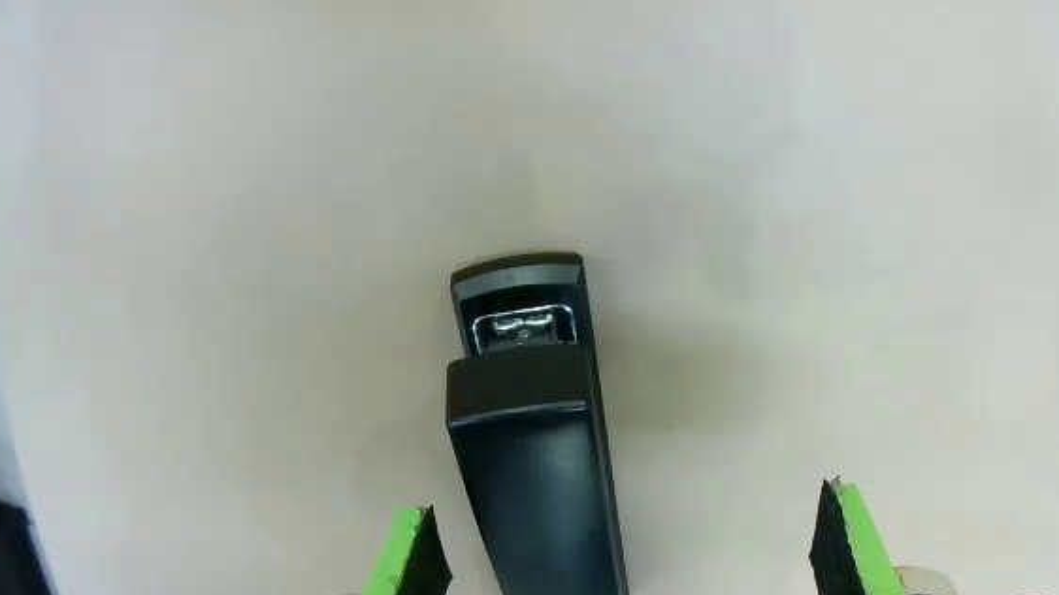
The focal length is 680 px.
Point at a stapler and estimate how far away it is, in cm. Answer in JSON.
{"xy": [536, 486], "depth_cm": 13.4}
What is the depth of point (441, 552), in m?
0.137
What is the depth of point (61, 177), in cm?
15.6
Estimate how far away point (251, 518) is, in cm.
20.1
